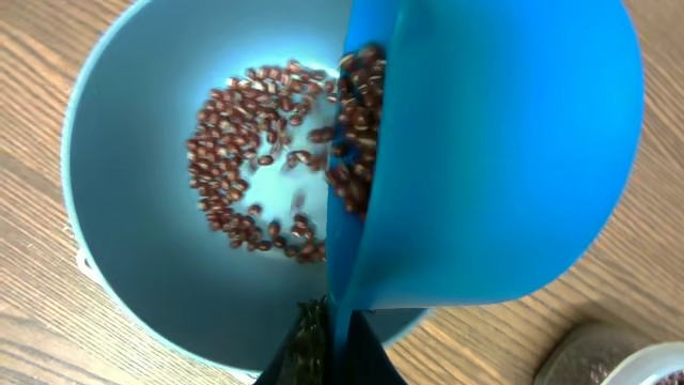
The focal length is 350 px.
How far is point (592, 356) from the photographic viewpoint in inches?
8.76

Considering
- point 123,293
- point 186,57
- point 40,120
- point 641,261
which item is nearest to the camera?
point 123,293

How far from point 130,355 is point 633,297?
37.3cm

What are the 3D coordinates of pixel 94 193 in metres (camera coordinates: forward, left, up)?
(0.140, 0.100, -0.001)

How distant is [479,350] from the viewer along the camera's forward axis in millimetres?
258

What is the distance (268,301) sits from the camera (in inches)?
7.12

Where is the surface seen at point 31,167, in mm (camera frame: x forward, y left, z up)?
(231, 206, 16)

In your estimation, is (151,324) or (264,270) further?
(264,270)

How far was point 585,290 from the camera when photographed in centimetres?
25.5

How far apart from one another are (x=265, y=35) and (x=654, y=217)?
294 millimetres

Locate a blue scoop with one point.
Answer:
(502,150)

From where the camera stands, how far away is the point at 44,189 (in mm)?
233

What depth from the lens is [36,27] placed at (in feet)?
0.722

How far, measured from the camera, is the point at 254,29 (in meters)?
0.172

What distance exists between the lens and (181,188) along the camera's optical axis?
187 mm

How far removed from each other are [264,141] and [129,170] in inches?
2.82

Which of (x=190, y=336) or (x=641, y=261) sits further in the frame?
(x=641, y=261)

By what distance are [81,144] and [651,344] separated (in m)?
0.321
